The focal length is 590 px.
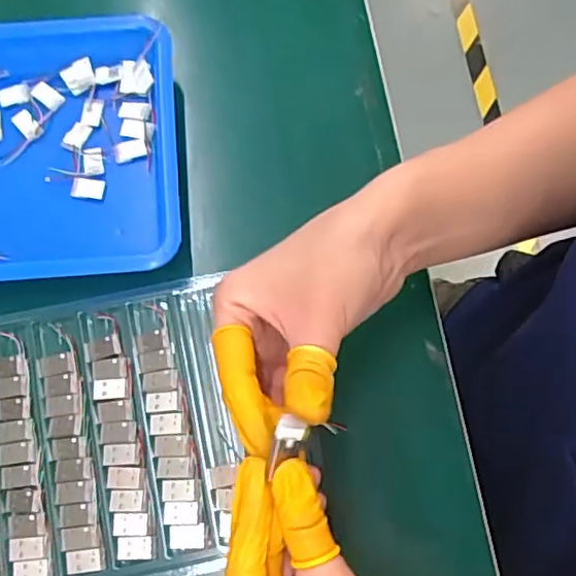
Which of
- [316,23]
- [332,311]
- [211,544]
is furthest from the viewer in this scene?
[316,23]

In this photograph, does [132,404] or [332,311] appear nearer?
[332,311]

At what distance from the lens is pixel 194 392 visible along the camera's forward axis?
33.0 centimetres

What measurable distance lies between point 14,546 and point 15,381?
0.091 metres

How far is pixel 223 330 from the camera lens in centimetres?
26.5

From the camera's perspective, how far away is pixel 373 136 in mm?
403

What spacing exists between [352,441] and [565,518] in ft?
0.385

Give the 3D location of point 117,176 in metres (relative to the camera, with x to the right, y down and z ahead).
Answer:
(-0.107, -0.067, 0.385)

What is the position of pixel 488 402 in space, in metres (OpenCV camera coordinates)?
(0.109, 0.063, 0.320)

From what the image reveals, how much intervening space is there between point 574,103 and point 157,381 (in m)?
0.275

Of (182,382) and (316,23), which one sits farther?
(316,23)

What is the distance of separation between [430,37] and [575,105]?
45.43 inches

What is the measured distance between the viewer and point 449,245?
0.302 metres

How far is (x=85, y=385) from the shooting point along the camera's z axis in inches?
12.98

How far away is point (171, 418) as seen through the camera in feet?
1.055

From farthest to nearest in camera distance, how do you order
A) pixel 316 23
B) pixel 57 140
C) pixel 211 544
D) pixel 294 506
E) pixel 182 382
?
pixel 316 23, pixel 57 140, pixel 182 382, pixel 211 544, pixel 294 506

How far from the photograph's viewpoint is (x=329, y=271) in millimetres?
264

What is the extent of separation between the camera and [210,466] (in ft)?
1.032

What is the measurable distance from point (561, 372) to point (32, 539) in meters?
0.275

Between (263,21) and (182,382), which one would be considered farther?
(263,21)

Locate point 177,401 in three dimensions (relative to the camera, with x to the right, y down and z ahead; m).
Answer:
(-0.062, 0.065, 0.326)

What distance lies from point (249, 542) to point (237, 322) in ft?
0.318

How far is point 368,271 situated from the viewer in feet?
0.868
